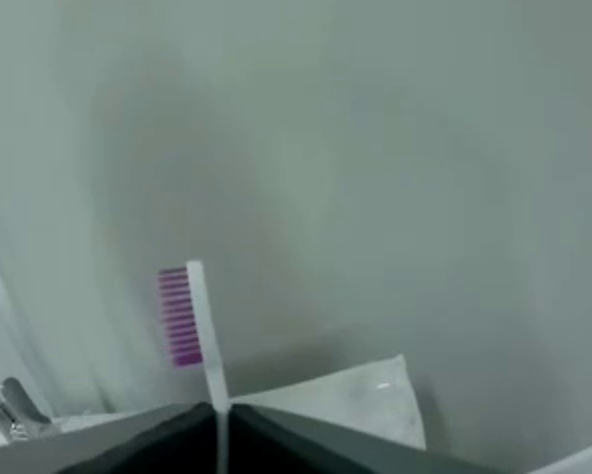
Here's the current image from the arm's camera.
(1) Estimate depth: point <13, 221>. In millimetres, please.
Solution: 434 millimetres
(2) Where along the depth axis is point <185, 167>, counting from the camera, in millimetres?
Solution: 342 millimetres
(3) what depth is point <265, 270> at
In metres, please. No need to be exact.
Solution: 0.35 metres
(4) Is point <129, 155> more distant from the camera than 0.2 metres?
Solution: yes
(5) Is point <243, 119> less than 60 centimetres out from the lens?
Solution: yes
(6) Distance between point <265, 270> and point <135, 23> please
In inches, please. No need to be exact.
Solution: 14 inches
